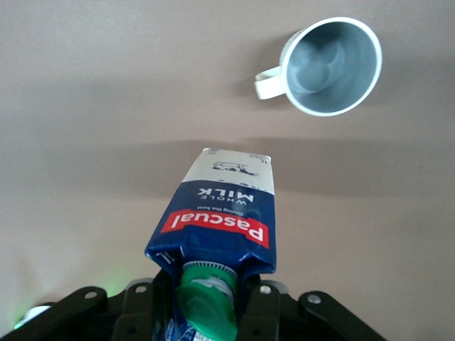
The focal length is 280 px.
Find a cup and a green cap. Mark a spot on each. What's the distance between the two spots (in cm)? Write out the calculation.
Cup: pixel (328, 71), depth ≈ 32.1 cm
Green cap: pixel (206, 288), depth ≈ 11.8 cm
Gap across the image ≈ 21.1 cm
Depth gap = 32.1 − 11.8 = 20.3 cm
Total distance = √(gap across the image² + depth gap²) = √(21.1² + 20.3²) = 29.3 cm
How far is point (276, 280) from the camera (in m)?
0.479
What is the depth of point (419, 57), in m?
0.308
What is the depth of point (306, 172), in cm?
38.5
